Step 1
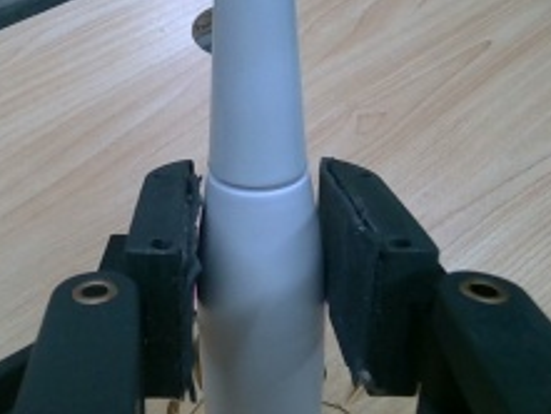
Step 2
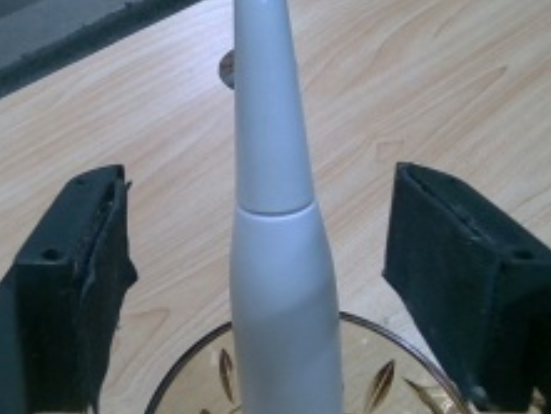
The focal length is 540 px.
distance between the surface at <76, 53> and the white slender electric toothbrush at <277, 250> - 137.1 cm
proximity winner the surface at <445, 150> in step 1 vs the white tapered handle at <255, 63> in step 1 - the white tapered handle at <255, 63> in step 1
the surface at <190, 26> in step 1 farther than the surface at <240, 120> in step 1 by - 23.0 cm
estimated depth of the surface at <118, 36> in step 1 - 30.6 cm
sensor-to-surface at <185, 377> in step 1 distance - 8.1 cm
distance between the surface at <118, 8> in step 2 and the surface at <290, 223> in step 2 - 143.2 cm
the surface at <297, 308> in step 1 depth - 9.7 cm
